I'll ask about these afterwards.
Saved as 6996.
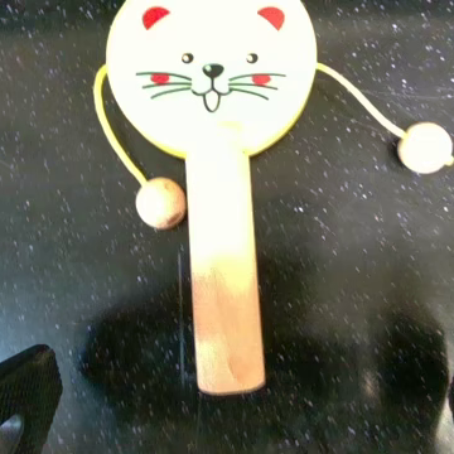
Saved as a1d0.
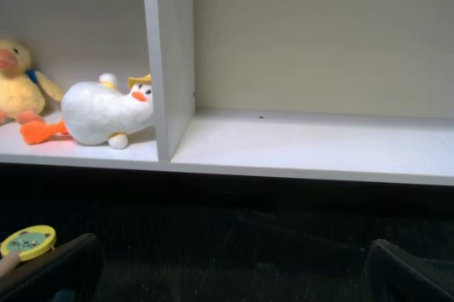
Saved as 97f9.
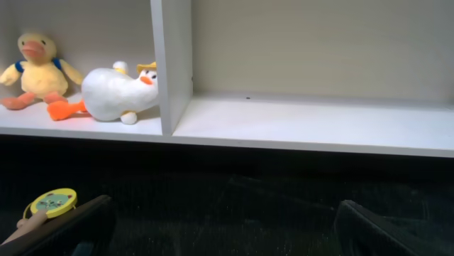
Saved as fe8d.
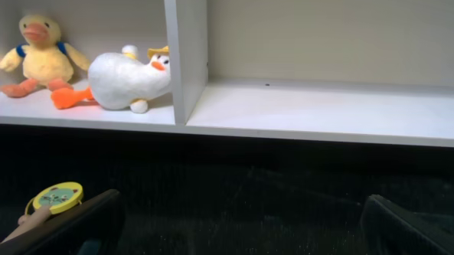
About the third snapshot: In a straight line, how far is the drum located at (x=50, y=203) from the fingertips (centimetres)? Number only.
30.8
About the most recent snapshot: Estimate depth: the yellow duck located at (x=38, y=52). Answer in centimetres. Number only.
37.9
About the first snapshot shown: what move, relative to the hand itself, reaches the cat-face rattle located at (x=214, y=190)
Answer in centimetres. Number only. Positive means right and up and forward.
[-0.9, 4.2, 0.4]
